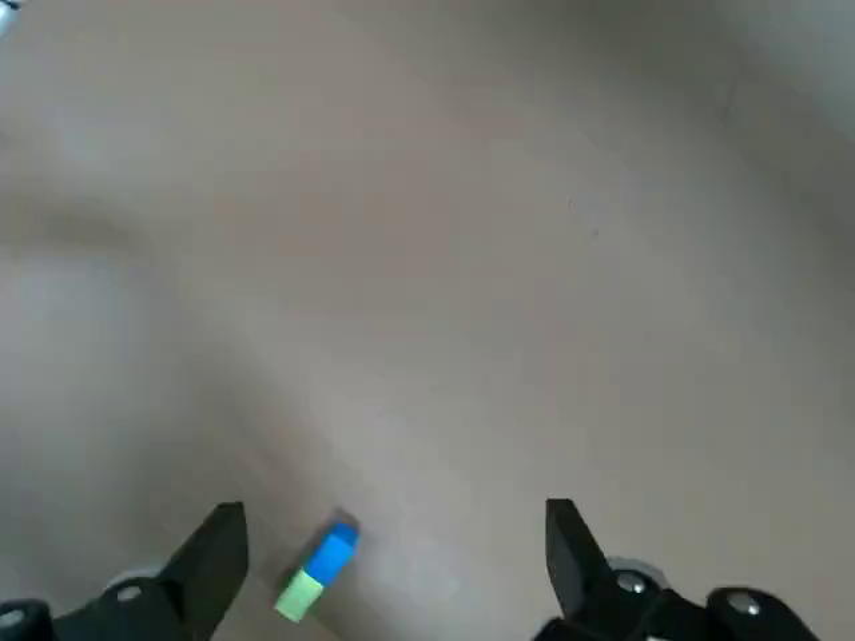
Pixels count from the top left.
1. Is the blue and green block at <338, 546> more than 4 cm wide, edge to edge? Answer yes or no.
No
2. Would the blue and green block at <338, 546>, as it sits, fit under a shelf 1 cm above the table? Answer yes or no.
No
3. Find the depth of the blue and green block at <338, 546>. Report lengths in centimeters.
36.9
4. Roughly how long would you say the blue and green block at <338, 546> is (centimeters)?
8.3
